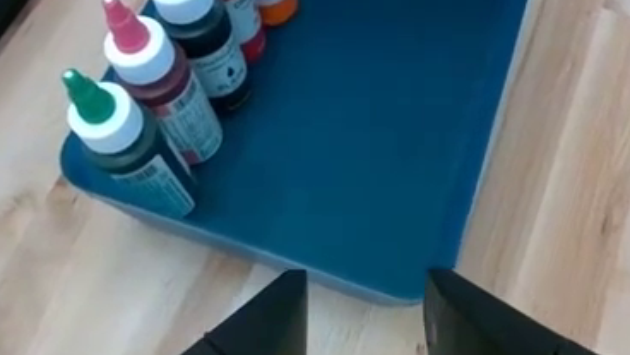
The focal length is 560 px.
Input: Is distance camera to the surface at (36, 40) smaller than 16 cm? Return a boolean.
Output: false
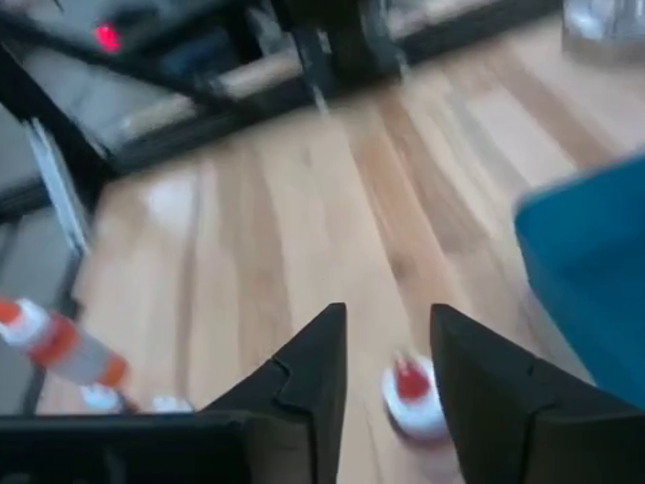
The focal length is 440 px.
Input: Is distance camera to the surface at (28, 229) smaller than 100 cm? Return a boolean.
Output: true
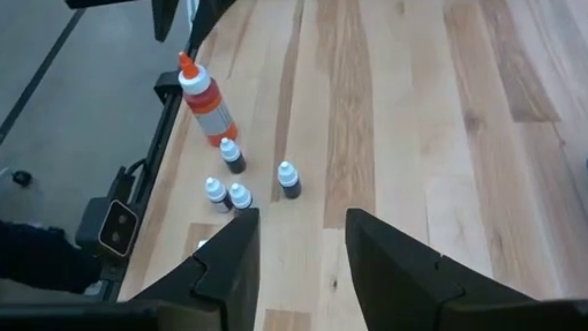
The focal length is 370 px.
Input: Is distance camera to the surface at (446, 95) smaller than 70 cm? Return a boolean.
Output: true
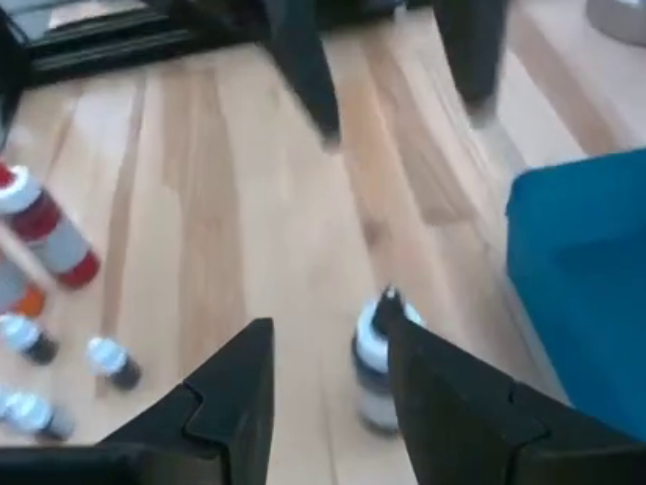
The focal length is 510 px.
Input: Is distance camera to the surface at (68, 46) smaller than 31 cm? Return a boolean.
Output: false
